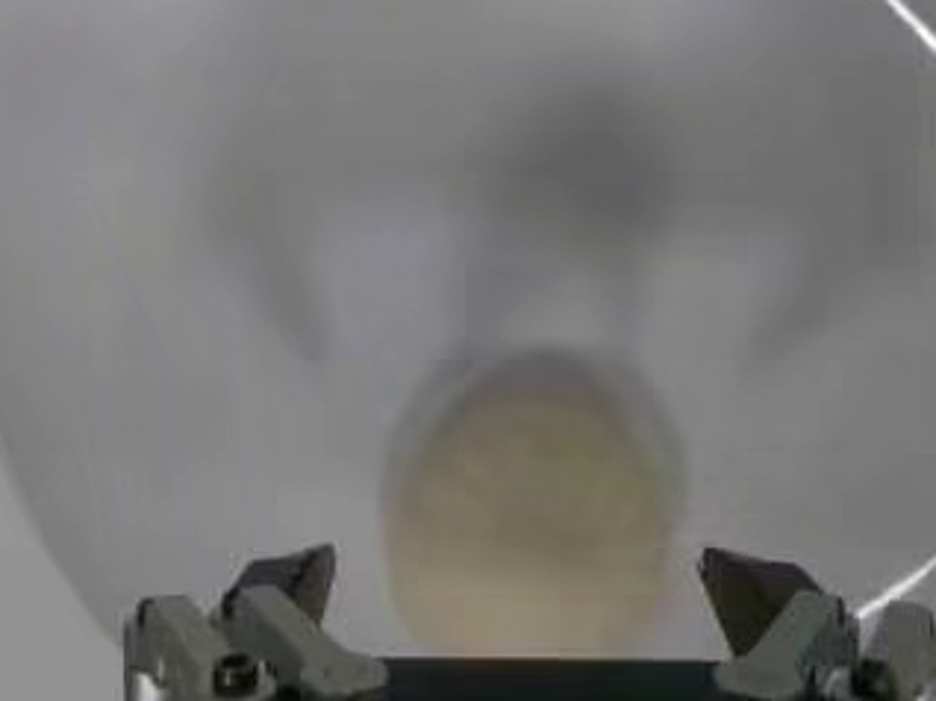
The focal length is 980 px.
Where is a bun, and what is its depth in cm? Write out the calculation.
Position in the image: (531, 505)
Opposite edges: (390, 513), (666, 513)
Size in pixels = 666 - 390 = 276 px
Real size ~ 8.3 cm
Depth = focal length * real size / size in pixels = 980 * 8.3 / 276 = 29.5 cm
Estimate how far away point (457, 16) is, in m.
0.29
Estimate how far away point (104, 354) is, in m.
0.28
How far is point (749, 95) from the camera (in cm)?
29.4
